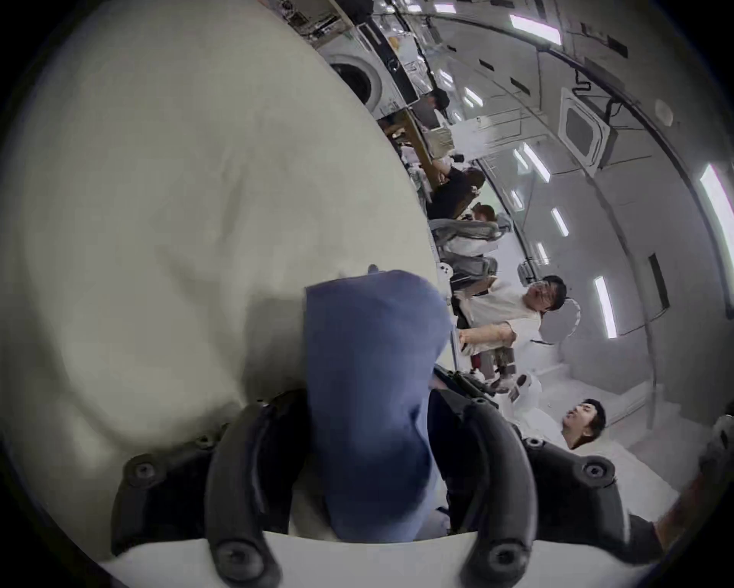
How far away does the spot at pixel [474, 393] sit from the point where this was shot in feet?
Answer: roughly 0.7 feet
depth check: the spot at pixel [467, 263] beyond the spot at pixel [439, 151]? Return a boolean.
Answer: true
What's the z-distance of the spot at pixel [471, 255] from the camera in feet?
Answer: roughly 6.0 feet
